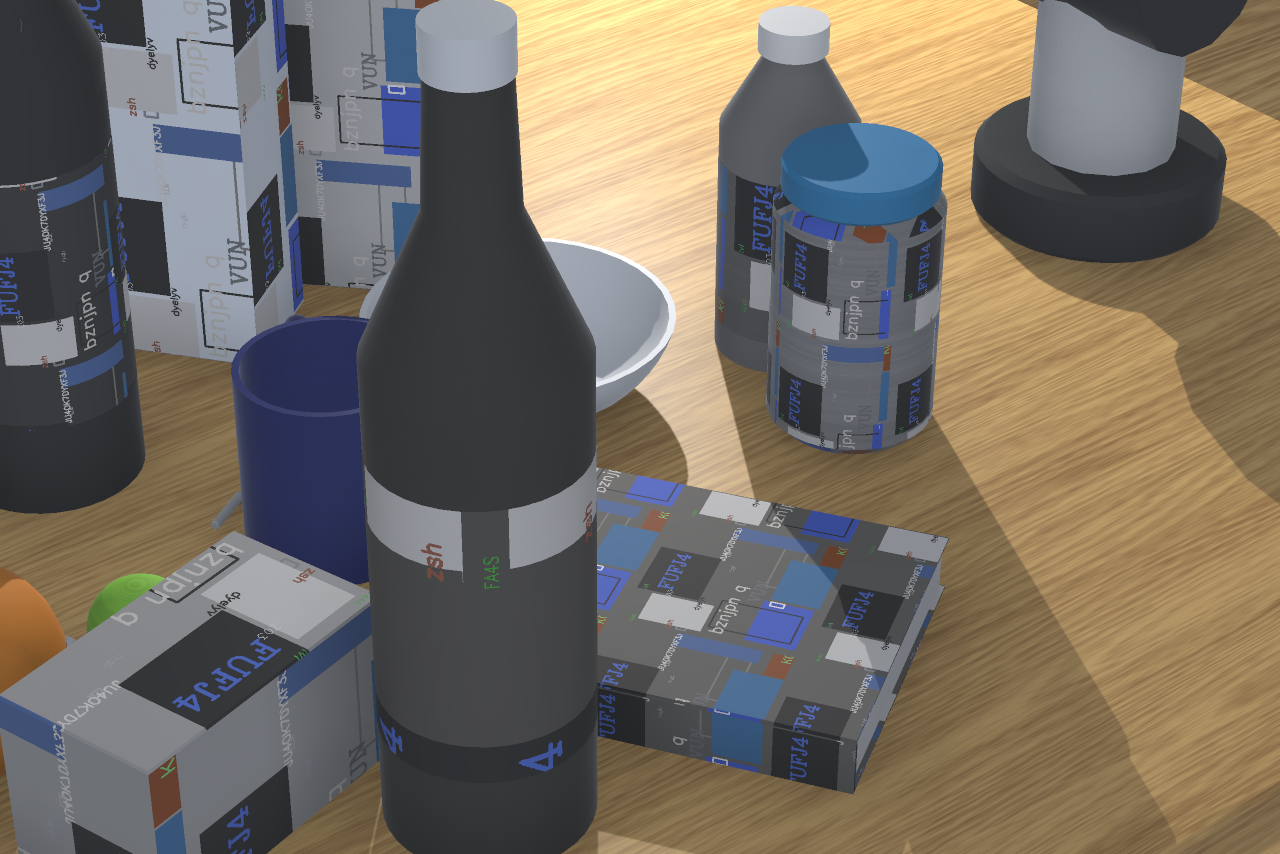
Operator: in the picture how much farther away the spot at column 998, row 35 is than the jar at column 855, row 287
(a) 0.7 metres
(b) 0.4 metres
Robot: b
Operator: Range to the spot at column 431, row 571?
(a) 1.8 metres
(b) 0.9 metres
Robot: b
Operator: I'm trying to tell which is farther from the camera, the spot at column 334, row 239 or the bottle at column 480, row 483.
(a) the bottle at column 480, row 483
(b) the spot at column 334, row 239
Robot: b
